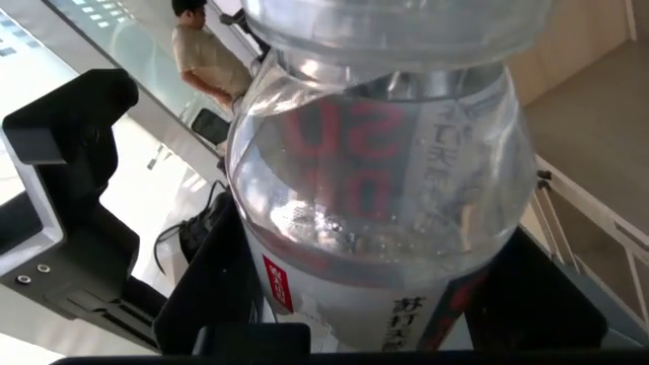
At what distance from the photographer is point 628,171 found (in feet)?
1.90

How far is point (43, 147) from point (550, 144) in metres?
0.84

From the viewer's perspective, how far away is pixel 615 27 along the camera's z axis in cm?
70.8

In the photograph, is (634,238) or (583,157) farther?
(583,157)

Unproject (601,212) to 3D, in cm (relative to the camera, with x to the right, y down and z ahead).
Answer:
(47.4, 5.4, 56.1)

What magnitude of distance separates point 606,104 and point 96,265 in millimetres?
908

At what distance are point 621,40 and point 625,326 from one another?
2.373 ft

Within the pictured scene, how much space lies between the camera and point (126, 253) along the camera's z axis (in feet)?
0.82

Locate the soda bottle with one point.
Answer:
[385,173]

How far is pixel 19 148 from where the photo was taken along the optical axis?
162 mm

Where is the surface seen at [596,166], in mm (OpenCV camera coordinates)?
(513, -26, 619)

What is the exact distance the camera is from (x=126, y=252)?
0.25m

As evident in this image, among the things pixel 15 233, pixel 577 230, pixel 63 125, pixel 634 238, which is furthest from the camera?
pixel 577 230

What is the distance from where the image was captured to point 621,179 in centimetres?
57.7

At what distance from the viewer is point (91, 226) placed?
226 millimetres

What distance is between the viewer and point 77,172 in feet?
0.65

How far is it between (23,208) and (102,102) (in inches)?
3.50

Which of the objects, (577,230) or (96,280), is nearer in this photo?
(96,280)
